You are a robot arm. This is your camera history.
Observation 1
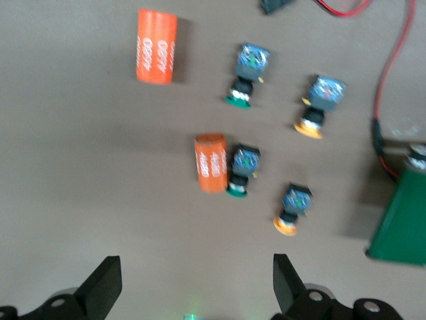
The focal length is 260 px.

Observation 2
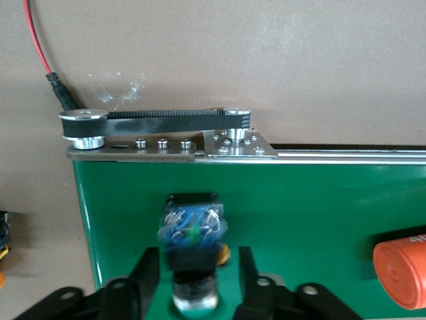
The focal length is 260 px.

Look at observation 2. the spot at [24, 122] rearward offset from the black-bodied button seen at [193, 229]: 0.054m
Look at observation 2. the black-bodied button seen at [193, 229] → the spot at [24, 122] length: 0.173m
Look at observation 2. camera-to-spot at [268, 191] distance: 0.177m
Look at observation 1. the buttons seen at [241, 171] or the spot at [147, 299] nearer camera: the buttons seen at [241, 171]
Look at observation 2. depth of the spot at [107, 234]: 0.182m
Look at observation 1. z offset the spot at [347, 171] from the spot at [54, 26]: 0.056m
